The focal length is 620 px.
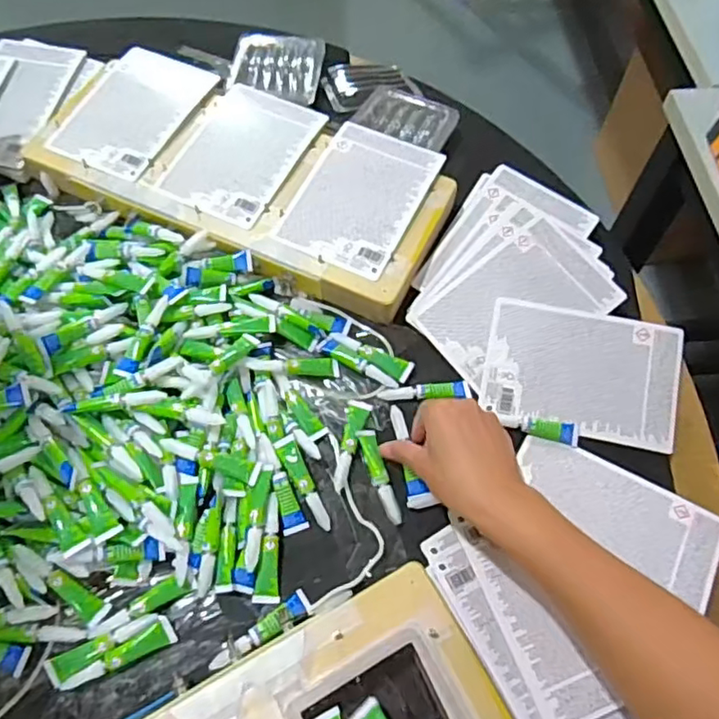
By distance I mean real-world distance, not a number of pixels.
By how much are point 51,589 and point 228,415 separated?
18.4 centimetres

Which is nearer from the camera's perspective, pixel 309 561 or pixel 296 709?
pixel 296 709

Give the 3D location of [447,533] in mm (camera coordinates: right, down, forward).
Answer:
(70, 139, 500)

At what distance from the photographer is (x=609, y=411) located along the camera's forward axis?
549 mm

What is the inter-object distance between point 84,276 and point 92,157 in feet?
0.44

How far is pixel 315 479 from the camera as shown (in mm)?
525

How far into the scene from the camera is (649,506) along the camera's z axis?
0.51m

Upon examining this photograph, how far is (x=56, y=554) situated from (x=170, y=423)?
0.13 metres

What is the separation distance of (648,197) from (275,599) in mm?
687

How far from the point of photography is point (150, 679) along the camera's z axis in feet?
1.50

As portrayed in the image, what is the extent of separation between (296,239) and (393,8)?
180.2 centimetres

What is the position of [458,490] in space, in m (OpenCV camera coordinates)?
(0.070, 0.092, 0.438)

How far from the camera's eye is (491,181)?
25.55 inches

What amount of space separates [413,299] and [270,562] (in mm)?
276

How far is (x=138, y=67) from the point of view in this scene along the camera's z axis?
0.70 meters

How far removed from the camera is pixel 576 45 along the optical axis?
2.18 m

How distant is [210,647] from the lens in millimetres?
468

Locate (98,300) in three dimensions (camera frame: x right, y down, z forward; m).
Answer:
(-0.235, -0.054, 0.563)

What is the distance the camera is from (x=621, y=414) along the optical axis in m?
0.55

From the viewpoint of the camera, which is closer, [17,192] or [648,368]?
[648,368]

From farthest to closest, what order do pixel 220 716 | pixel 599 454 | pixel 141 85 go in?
pixel 141 85 > pixel 599 454 > pixel 220 716

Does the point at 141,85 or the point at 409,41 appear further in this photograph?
the point at 409,41

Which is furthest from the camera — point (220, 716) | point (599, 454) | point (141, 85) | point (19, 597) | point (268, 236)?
point (141, 85)
